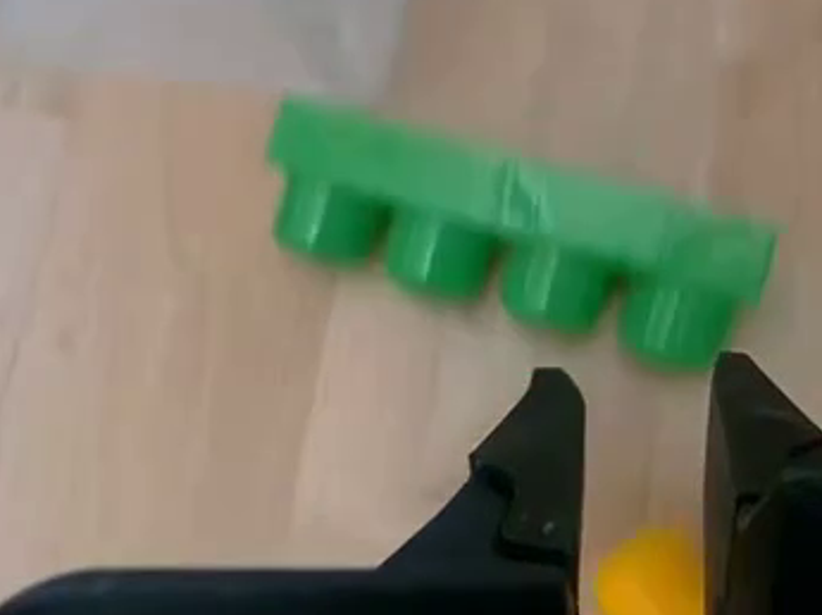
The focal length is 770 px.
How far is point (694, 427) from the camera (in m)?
0.20
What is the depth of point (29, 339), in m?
0.23
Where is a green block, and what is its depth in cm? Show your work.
Location: (592, 237)
Endpoints: (274, 163), (753, 306)
Apparent size = sqrt((753 - 274)^2 + (306 - 163)^2) = 500 px
Actual size ≈ 12.4 cm
Distance = focal length * actual size / apparent size = 770 * 12.4 / 500 = 19.1 cm
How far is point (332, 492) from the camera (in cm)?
21.1
